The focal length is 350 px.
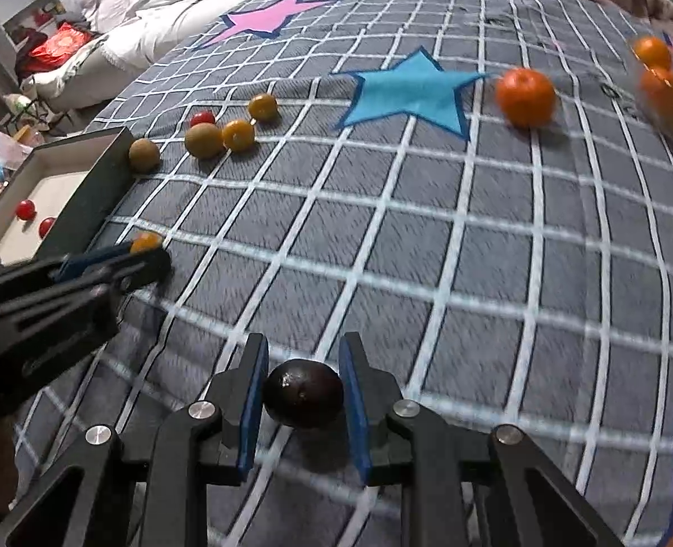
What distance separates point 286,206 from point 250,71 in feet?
0.649

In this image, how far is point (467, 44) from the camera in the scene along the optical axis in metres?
0.240

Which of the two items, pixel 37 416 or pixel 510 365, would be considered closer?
pixel 510 365

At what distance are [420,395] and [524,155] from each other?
0.464 ft

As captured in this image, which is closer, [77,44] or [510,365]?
[510,365]

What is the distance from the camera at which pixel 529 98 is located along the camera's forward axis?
0.157 meters

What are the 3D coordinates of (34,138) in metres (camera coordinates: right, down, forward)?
(-0.769, -0.344, 0.585)

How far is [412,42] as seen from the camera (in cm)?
25.7

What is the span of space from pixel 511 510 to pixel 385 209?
0.143 metres

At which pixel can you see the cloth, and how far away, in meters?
(479, 267), 0.142 meters

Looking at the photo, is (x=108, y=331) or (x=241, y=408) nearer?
(x=241, y=408)

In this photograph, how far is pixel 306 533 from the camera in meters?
0.101

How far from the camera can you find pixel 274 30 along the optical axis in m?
0.346

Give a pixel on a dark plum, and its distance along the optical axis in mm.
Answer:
(303,394), 97 mm

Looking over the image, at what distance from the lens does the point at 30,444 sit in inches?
5.17

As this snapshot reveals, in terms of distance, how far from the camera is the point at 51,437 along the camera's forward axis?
13.3 cm

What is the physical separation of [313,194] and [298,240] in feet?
0.101

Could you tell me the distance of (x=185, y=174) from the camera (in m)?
0.217

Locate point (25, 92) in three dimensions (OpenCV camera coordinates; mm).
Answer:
(-2259, -1329, 1495)
